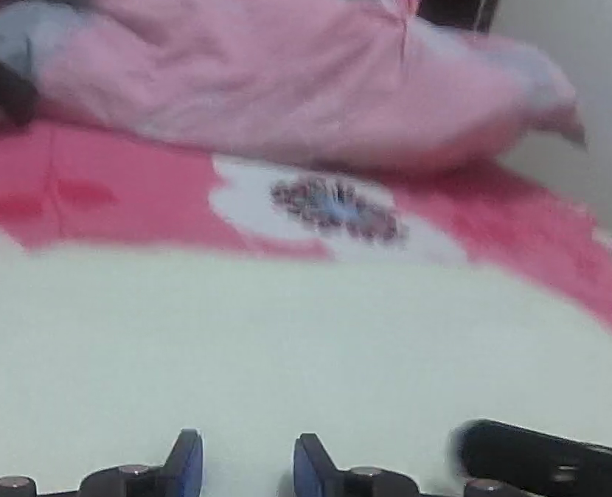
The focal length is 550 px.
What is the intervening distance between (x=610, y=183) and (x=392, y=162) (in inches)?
53.43

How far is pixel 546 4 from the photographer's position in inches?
73.42

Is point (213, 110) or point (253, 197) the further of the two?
point (213, 110)

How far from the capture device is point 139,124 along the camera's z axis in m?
0.52

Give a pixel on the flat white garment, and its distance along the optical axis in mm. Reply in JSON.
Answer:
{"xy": [169, 345], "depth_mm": 201}

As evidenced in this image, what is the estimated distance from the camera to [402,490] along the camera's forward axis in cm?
9.1

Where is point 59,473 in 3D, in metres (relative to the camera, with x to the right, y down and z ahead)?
(-0.067, 0.061, 0.128)

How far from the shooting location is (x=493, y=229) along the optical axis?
2.042ft

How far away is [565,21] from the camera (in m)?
1.78

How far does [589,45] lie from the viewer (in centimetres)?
168.2

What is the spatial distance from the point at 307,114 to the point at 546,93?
424 millimetres

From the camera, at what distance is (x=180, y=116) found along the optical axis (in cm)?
53.4

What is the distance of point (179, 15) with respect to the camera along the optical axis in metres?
0.59

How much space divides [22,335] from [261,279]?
13.3cm

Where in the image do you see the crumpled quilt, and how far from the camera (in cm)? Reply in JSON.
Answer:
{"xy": [243, 57], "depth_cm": 58.6}

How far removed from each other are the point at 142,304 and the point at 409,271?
18.1 centimetres

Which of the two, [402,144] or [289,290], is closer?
[289,290]

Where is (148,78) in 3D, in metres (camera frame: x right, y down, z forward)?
(-0.163, -0.185, 0.547)

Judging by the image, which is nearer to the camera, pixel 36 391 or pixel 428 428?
pixel 36 391
